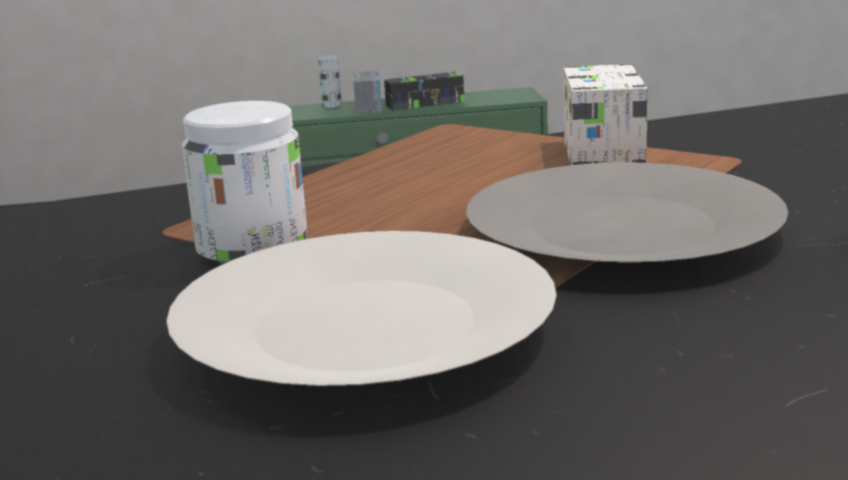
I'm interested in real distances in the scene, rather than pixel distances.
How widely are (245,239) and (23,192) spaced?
3.38 meters

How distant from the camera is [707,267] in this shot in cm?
71.9

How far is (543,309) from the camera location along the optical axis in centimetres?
61.2

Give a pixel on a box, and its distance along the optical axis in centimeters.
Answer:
[605,114], 92.5 centimeters

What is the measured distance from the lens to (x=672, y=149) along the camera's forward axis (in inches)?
39.56

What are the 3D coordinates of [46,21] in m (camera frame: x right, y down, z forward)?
(-1.313, -0.760, 3.670)

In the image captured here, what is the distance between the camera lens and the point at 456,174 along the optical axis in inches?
37.78

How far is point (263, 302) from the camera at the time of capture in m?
0.68

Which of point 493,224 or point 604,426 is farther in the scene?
point 493,224

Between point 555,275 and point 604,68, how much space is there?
0.35 metres

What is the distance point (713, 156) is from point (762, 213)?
0.689 ft

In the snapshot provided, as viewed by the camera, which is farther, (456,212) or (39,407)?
(456,212)

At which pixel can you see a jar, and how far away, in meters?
(243, 179), 0.738 meters

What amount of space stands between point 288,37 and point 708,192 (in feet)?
10.21

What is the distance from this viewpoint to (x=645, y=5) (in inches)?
153.50

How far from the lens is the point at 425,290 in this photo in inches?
27.28

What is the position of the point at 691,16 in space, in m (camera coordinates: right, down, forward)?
(0.997, -0.833, 3.933)

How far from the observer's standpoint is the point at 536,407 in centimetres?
54.9

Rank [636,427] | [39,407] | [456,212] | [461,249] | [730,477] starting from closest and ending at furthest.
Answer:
[730,477] → [636,427] → [39,407] → [461,249] → [456,212]
